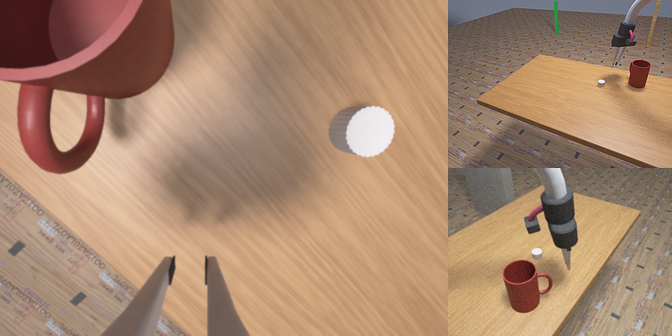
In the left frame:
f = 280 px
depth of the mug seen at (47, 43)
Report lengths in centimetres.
16.1 centimetres
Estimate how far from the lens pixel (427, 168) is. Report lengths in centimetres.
22.6 centimetres
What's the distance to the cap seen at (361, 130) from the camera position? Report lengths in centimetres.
18.7 centimetres
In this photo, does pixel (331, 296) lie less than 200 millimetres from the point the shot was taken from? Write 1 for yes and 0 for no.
0
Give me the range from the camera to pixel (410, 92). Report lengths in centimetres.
21.1 centimetres
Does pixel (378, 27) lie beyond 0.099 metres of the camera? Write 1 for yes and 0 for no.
1
